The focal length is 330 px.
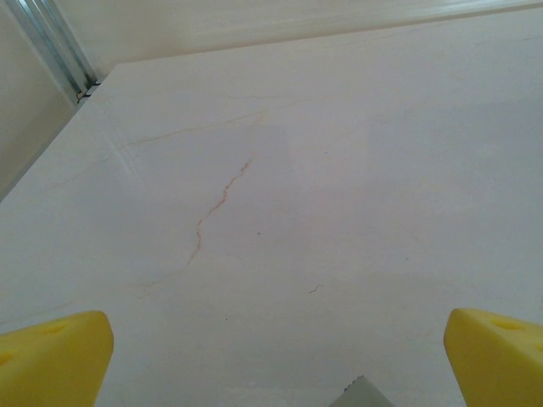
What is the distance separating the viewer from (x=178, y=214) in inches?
9.05

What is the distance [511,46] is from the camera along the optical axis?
31.0cm

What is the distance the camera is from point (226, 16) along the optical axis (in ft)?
1.315

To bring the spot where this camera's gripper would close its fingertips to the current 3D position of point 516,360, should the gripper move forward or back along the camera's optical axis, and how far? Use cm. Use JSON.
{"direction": "back", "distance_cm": 2.6}

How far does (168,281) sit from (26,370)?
130 millimetres

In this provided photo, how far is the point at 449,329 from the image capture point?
0.092 meters

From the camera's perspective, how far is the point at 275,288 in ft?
0.587

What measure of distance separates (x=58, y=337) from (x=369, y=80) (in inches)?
12.14

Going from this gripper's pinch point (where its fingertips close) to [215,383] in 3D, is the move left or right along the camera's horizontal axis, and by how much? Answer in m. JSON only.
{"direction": "left", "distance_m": 0.028}

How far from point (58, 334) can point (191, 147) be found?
221 mm

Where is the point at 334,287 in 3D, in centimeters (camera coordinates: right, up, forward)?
(3.3, -4.4, 17.4)

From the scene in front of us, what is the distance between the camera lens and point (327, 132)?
26.5 cm

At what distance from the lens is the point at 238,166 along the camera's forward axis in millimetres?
255

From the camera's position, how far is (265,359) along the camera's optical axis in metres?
0.155

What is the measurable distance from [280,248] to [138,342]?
0.090m

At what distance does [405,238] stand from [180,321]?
0.131 m

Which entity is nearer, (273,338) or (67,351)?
(67,351)

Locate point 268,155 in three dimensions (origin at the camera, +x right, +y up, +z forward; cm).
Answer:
(-0.3, 3.7, 25.8)

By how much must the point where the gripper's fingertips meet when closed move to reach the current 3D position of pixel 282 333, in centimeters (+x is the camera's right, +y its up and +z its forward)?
(0.3, -2.9, 6.8)

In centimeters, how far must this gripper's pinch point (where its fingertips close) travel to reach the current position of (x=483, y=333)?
5.1

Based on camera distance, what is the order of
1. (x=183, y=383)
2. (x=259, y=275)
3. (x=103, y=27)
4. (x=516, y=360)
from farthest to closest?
(x=103, y=27) → (x=259, y=275) → (x=183, y=383) → (x=516, y=360)

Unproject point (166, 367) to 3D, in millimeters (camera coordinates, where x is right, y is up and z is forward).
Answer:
(-51, -79, 159)

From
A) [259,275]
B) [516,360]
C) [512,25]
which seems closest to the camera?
[516,360]

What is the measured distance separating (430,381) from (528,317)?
2.16 inches

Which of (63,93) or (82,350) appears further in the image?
(63,93)

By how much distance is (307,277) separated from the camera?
18.0cm

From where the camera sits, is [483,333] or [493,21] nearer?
[483,333]
